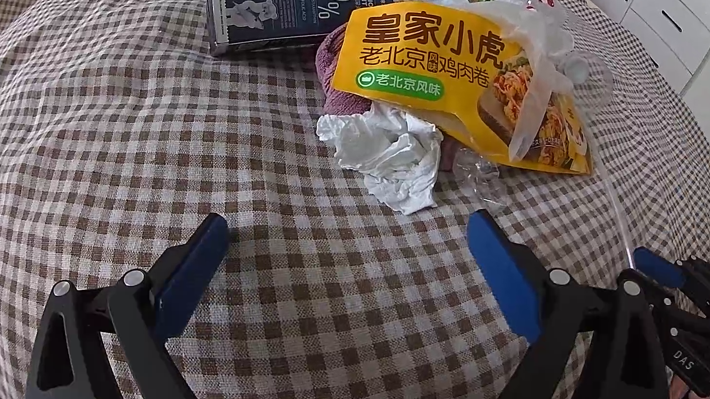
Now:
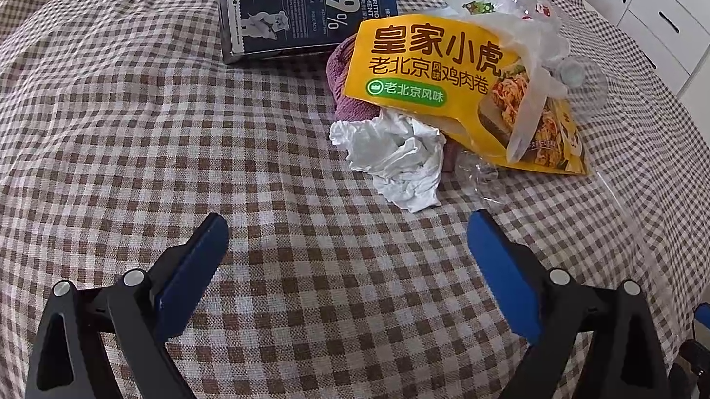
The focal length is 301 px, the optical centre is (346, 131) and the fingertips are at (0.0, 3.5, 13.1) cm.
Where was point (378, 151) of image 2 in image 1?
[369, 148]
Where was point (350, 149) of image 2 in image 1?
[338, 146]
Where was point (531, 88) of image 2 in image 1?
[535, 82]
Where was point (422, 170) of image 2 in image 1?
[417, 169]
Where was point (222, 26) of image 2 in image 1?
[209, 16]
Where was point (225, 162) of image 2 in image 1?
[206, 159]
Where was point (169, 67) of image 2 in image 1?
[154, 60]
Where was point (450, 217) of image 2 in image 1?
[447, 220]
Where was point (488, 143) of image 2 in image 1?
[488, 141]
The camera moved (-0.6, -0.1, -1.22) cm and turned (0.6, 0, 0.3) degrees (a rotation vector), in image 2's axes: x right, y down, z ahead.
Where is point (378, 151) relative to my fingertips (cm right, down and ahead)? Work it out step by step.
In image 1: (369, 148)
Lens distortion: small
Without the rotation = (369, 148) rotated by (-0.6, 0, -0.3) degrees = (369, 151)
Disparity in x = 369 - 378 = -9 px, too small to triangulate
Estimated depth ≈ 16.3 cm
Right of the camera = (x - centre x) × depth / focal length = (378 - 346) × 16.3 / 301 = 1.7 cm
Down from the camera = (y - centre y) × depth / focal length = (151 - 131) × 16.3 / 301 = 1.1 cm
Offset = (right, down, depth) - fingertips = (1.7, 1.1, 16.3) - (0.0, 3.5, 13.1) = (1.7, -2.4, 3.2) cm
Would closing now pinch that exact spot? no
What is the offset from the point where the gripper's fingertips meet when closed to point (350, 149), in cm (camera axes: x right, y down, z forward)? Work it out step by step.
In image 1: (338, 146)
Lens distortion: small
Without the rotation = (338, 146) rotated by (-0.6, 0, -0.3) degrees = (338, 149)
Disparity in x = 338 - 350 = -12 px
Pixels from centre = 338 - 346 = -8 px
Depth = (focal length × move right - pixels from centre × move ahead) / disparity = (301 × (-0.6) - (-8) × (-1.22)) / (-12) = (-180.6 - 9.76) / (-12) = -190.36 / (-12) = 15.9 cm
Right of the camera = (x - centre x) × depth / focal length = (350 - 346) × 15.9 / 301 = 0.2 cm
Down from the camera = (y - centre y) × depth / focal length = (149 - 131) × 15.9 / 301 = 1.0 cm
Offset = (right, down, depth) - fingertips = (0.2, 1.0, 15.9) - (0.0, 3.5, 13.1) = (0.2, -2.5, 2.8) cm
Would closing now pinch that exact spot? no
